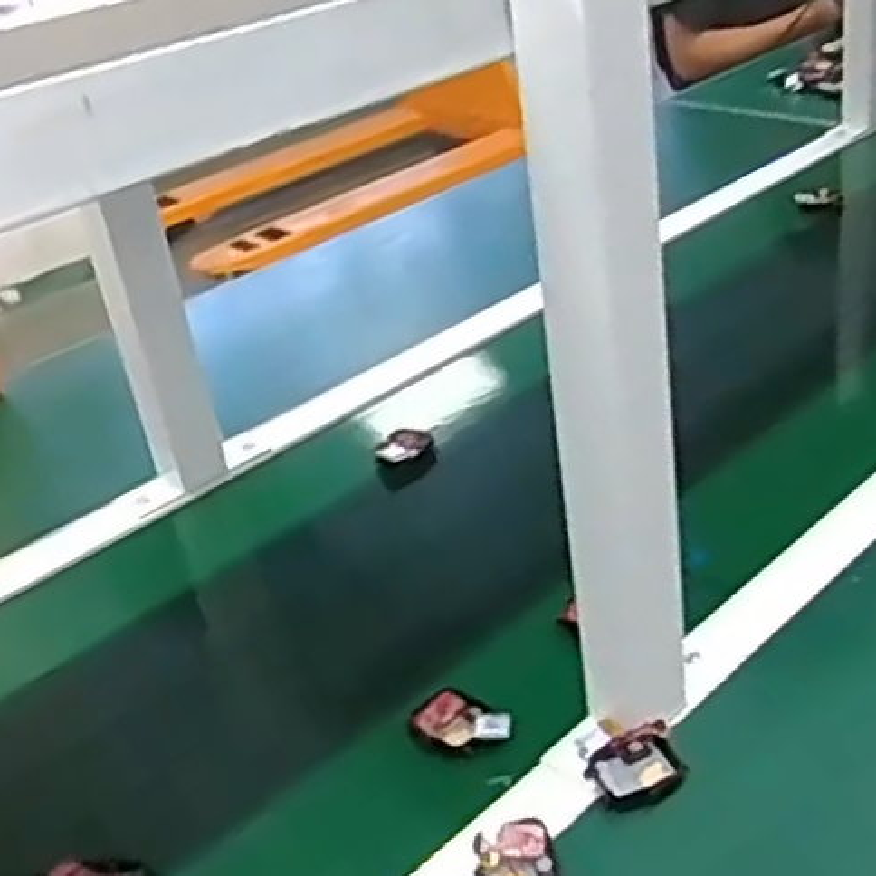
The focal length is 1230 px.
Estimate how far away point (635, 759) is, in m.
0.63
